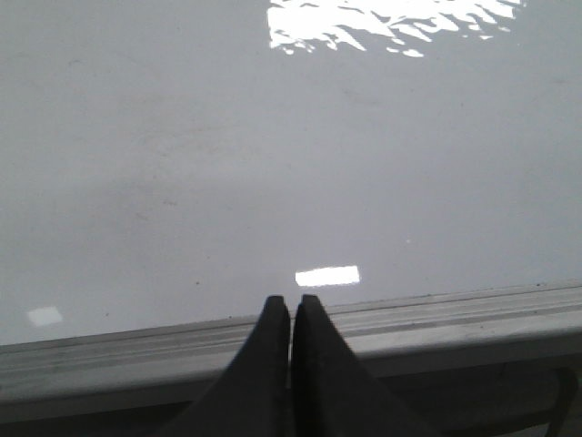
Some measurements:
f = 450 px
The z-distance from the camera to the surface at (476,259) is 18.4 centimeters.
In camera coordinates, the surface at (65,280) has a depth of 17.8 centimeters.
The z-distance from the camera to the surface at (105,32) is 18.8 centimeters.
